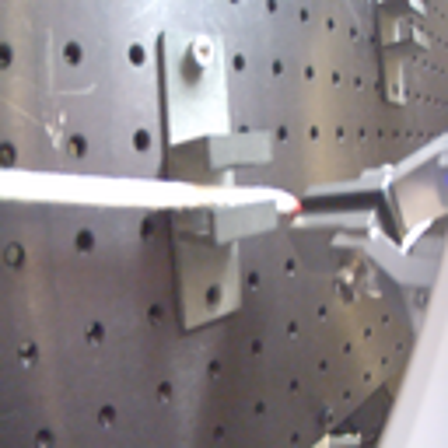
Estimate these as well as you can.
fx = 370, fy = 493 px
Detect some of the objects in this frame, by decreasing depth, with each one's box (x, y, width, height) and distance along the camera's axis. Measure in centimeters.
metal bracket: [378, 0, 52, 105], 23.1 cm
metal screw: [189, 35, 25, 35], 13.9 cm
metal bracket: [161, 32, 115, 297], 11.7 cm

